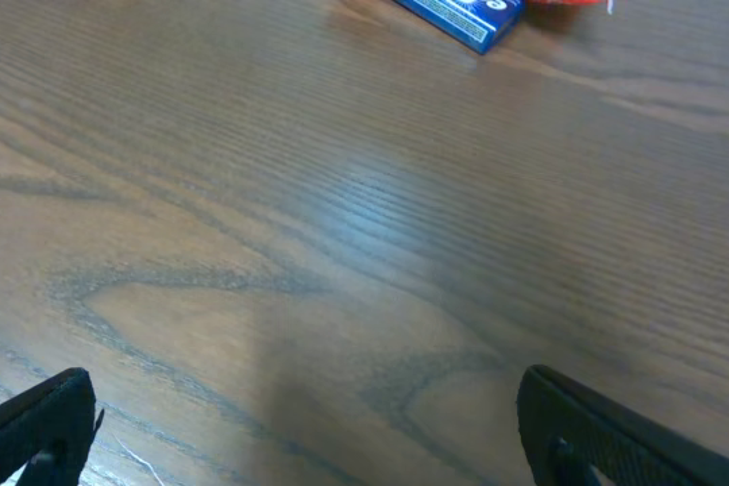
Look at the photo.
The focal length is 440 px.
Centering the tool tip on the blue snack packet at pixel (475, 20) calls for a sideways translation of 10.2 cm to the right.
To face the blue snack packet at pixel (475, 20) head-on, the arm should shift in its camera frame up.
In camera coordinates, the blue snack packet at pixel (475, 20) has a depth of 25.6 cm.
